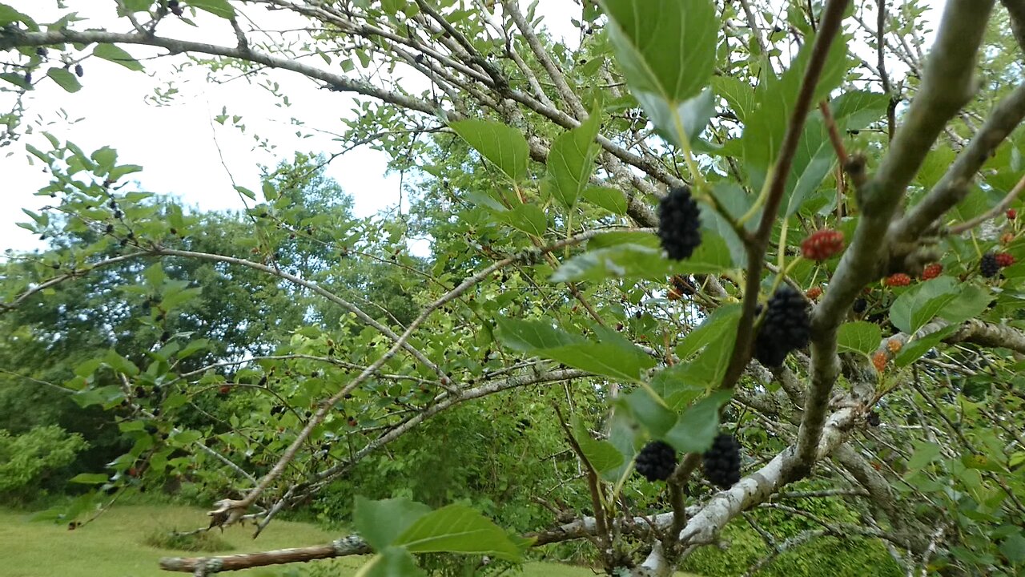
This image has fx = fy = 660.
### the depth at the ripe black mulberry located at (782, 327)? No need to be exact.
9 inches.

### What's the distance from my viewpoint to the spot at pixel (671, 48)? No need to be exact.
7 inches.

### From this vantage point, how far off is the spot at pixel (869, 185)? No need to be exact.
7 inches.

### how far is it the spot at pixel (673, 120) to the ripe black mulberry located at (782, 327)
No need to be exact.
3 inches.

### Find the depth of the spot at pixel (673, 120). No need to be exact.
8 inches.

